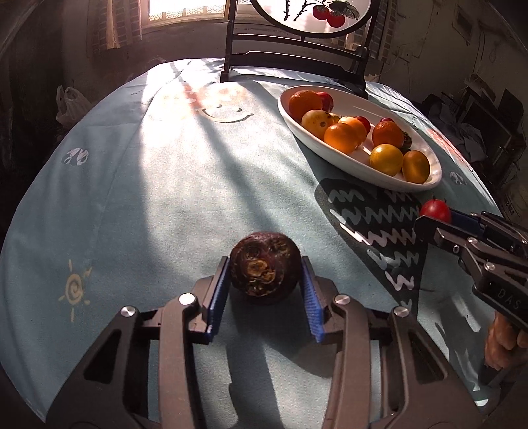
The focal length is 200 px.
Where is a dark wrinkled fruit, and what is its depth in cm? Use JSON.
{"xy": [264, 261], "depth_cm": 10.8}
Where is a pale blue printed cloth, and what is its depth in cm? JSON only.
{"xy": [184, 163], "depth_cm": 18.4}
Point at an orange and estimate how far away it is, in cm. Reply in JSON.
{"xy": [385, 133], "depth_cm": 21.6}
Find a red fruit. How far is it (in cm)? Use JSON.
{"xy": [435, 209], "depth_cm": 10.9}
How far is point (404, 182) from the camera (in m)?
0.158
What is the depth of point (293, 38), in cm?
76.7
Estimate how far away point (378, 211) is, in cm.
18.0
